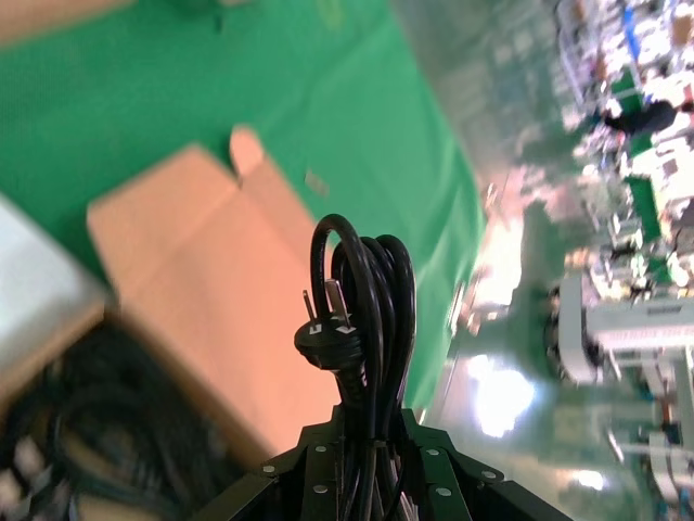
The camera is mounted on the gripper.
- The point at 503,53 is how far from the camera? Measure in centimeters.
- 394 cm
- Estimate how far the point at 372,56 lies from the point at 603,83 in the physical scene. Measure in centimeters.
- 647 cm
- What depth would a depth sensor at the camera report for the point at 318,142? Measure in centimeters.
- 46 cm
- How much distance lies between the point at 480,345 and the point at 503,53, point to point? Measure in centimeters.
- 289 cm
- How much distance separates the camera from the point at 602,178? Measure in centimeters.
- 592 cm
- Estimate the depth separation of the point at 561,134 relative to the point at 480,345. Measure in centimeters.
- 247 cm
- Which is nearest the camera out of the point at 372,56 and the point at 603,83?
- the point at 372,56
